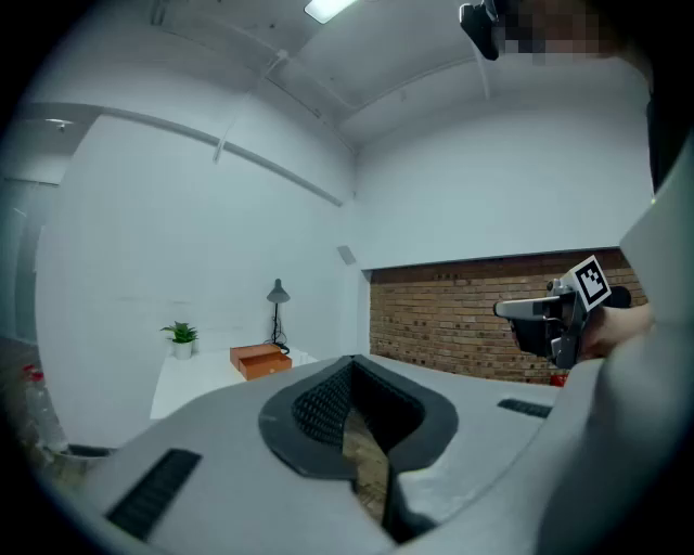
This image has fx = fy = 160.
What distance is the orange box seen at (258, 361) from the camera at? The camera is 0.75 m from the orange box seen at (258, 361).
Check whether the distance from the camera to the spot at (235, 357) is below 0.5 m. no
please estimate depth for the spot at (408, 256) 1.40 m or so.
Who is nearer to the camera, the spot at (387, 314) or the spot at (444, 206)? It looks like the spot at (444, 206) is nearer.
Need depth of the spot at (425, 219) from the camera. It's about 1.32 m away.
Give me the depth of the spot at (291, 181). Maybe 1.30 m.
